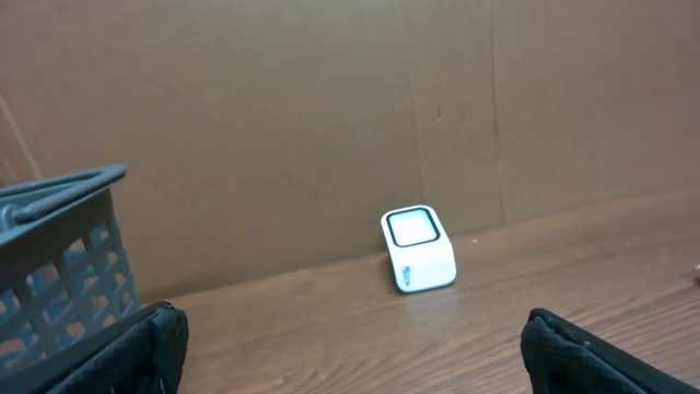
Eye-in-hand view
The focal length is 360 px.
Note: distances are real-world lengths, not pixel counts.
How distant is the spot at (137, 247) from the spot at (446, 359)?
roughly 58cm
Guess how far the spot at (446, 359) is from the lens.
About 40cm from the camera.
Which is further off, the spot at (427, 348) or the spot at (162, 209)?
The spot at (162, 209) sits farther back.
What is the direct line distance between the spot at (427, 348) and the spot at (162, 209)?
I'd say 51cm.
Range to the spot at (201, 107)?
Maybe 59cm.
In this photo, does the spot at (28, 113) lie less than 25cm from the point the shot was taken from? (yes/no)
No.
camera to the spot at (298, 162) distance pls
Close to 62cm.
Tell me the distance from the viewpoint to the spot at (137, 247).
It's roughly 66cm from the lens.
